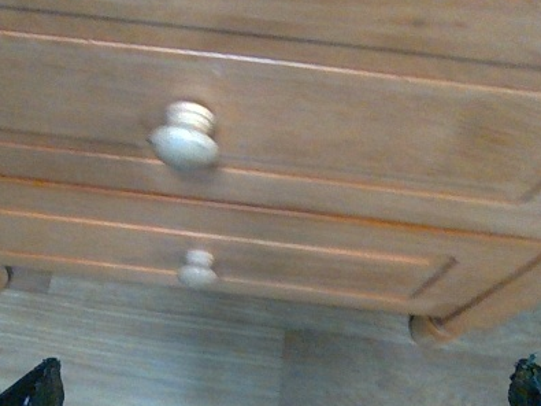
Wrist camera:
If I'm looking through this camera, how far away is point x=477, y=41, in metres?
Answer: 0.170 metres
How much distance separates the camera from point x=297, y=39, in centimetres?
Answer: 17.4 centimetres
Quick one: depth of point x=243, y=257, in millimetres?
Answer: 337 millimetres
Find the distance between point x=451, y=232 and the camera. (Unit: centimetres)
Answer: 28.3 centimetres
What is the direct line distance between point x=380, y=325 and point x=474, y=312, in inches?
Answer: 5.3 inches
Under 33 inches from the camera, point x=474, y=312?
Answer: yes
